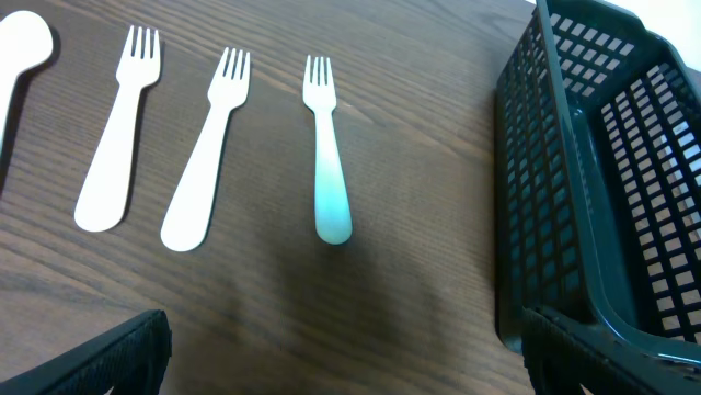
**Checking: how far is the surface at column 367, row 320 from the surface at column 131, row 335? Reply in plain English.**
The distance is about 136 mm.

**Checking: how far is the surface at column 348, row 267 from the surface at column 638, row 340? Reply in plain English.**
The distance is about 135 mm.

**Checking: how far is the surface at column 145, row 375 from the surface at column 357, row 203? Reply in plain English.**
The distance is about 166 mm.

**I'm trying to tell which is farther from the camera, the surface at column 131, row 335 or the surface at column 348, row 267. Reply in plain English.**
The surface at column 348, row 267 is the farther one.

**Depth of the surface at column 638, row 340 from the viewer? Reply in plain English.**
Depth: 130 mm.

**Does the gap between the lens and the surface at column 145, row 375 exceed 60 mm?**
Yes

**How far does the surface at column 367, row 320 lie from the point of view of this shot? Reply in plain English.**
Roughly 197 mm.

